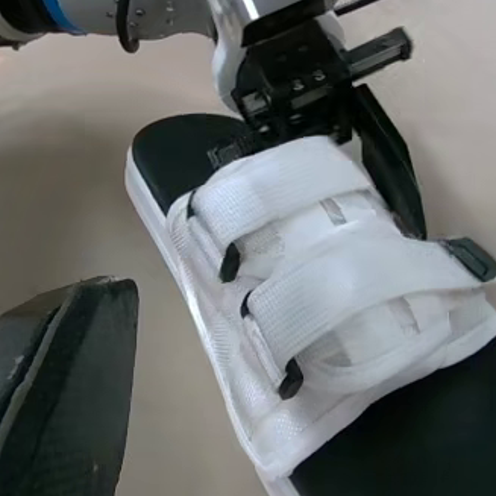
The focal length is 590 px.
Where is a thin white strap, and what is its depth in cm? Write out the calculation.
Location: (273, 184)
Edges: (200, 218), (347, 157)
Apparent size = √((347 − 200)² + (218 − 157)²) = 159 px
Actual size ≈ 5.5 cm
Distance from the camera = focal length × actual size / apparent size = 590 × 5.5 / 159 = 20.4 cm
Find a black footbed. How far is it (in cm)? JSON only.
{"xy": [425, 487], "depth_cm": 16.9}
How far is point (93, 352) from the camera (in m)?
0.075
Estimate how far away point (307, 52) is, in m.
0.244
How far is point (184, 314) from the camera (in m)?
0.240
